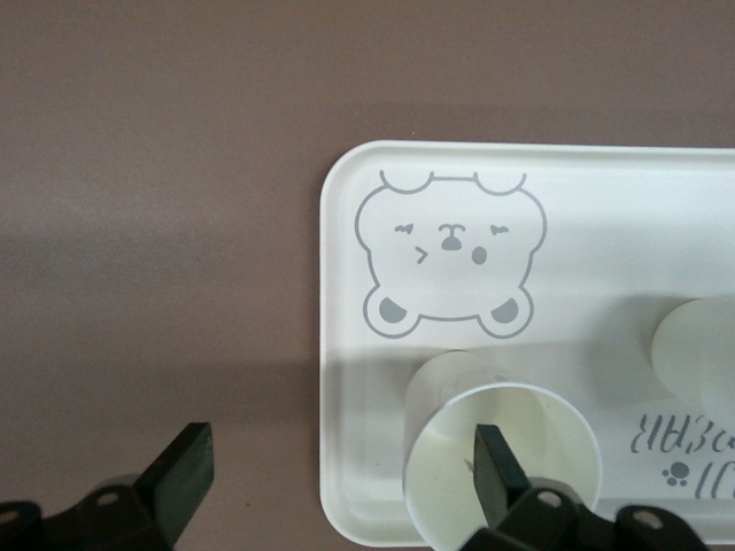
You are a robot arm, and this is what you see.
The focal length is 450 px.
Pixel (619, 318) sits 9.8 inches from the camera.
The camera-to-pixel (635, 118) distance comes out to 9.4 inches.
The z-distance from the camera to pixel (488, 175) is 9.3 inches.
